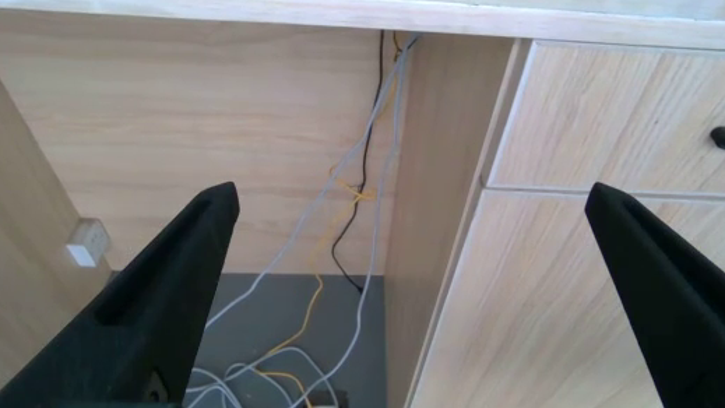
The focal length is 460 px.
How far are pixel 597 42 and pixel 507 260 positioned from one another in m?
0.250

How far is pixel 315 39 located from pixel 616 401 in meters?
0.783

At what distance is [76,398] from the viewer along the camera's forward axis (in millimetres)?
68

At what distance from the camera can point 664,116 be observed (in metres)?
0.351

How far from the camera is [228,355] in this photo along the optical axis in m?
1.114

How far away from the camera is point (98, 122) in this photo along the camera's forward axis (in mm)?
936

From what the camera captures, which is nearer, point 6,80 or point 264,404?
point 6,80

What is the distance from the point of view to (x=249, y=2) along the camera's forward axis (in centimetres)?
28.9

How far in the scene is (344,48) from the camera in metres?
0.806

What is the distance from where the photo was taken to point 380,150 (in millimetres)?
953

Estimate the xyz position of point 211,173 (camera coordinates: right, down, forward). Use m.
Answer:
(-0.333, -0.065, 1.029)

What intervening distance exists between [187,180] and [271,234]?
0.237 meters

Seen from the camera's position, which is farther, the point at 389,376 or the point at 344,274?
the point at 344,274

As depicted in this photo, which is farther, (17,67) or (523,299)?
(17,67)

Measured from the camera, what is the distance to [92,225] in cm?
112.7

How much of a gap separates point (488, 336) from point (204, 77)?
66.5 centimetres

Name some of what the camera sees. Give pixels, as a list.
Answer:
- loose cables (285, 361)

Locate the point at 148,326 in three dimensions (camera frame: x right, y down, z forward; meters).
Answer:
(-0.038, 0.022, 0.082)
